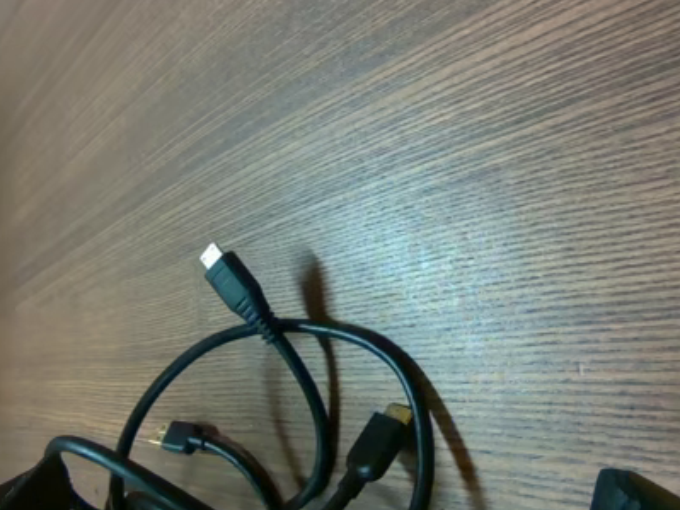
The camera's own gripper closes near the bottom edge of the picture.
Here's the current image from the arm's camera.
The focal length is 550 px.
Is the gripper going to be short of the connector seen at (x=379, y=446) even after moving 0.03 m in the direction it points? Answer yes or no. Yes
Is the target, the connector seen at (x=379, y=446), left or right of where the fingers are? Right
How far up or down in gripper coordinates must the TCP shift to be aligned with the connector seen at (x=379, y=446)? Down 0.050 m
